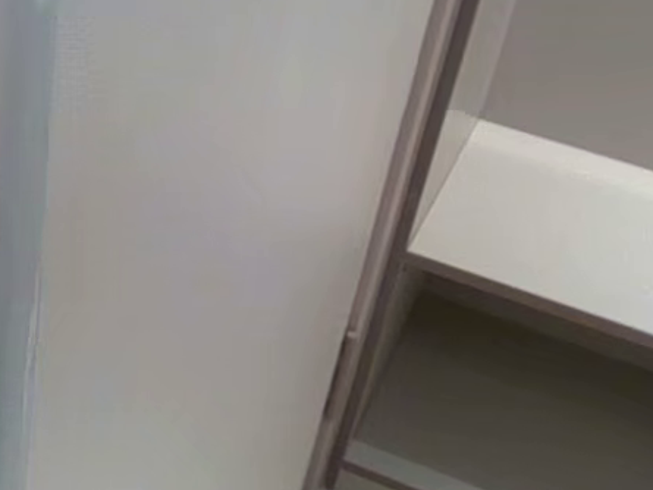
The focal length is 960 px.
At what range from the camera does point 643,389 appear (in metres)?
1.49

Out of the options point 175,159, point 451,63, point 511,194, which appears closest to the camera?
point 175,159

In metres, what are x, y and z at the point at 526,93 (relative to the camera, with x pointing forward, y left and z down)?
(1.399, -0.274, -0.213)

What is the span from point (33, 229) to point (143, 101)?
0.07 metres

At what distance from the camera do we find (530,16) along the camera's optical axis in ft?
4.43

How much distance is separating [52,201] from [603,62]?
118.7 cm

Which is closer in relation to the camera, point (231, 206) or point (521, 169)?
point (231, 206)

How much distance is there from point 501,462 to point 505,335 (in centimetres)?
27.1

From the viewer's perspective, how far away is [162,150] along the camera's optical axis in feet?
1.16

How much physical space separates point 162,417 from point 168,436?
0.03 m

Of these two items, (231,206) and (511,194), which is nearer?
(231,206)

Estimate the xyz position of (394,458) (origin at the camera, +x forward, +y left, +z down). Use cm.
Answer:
(125.8, -8.3, 27.8)

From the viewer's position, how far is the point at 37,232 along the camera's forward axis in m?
0.27

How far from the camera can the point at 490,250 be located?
1136mm

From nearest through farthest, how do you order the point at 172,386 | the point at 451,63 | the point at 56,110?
the point at 56,110 → the point at 172,386 → the point at 451,63

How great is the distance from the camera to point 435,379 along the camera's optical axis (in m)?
1.40

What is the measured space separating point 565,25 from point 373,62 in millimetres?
698

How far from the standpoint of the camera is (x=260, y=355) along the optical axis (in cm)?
67.2

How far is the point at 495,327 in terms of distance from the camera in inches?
60.07

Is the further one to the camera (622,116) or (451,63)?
(622,116)

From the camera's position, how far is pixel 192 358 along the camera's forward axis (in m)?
0.50

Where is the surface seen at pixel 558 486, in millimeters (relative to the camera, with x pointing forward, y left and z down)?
(1285, -298, 317)

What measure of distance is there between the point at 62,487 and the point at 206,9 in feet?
0.63
